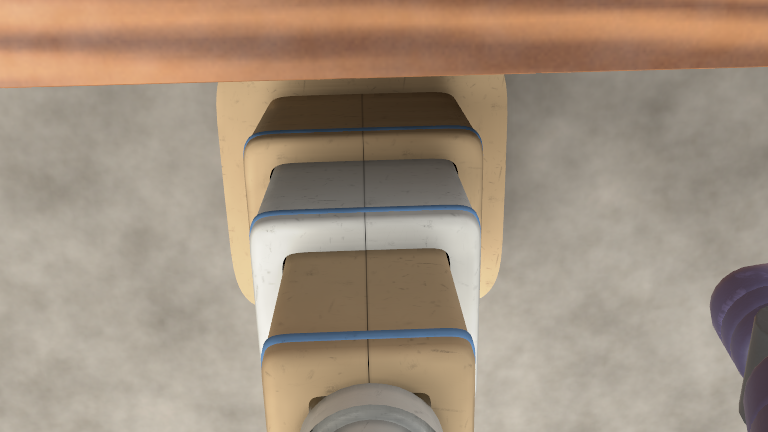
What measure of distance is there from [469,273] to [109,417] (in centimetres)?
122.2

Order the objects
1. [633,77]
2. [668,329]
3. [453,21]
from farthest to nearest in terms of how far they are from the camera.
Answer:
[668,329], [633,77], [453,21]

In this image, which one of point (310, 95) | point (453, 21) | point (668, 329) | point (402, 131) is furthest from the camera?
point (668, 329)

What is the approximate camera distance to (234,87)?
122.7 centimetres

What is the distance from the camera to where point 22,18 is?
0.602 meters

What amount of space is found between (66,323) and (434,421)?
124.6cm

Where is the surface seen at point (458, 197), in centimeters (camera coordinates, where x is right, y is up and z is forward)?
(8.7, 2.2, 84.5)

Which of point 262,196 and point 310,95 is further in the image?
point 310,95

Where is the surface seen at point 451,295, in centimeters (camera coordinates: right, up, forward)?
(6.5, -7.6, 69.4)

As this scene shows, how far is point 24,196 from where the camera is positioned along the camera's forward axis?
4.894 ft

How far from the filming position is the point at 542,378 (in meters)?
1.689

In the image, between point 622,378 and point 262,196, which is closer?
point 262,196

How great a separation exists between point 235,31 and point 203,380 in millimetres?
1214

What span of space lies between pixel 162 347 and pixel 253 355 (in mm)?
204

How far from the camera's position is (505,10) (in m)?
0.612

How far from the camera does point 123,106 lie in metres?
1.432

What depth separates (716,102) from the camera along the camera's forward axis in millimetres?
1466

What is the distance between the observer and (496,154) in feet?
4.211

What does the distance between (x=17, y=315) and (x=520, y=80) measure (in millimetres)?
1191

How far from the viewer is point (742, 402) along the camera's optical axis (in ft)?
0.385

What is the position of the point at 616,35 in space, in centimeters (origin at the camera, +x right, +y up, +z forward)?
(20.0, 15.5, 62.2)

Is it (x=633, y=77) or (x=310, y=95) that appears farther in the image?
(x=633, y=77)

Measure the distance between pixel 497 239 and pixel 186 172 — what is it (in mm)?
646
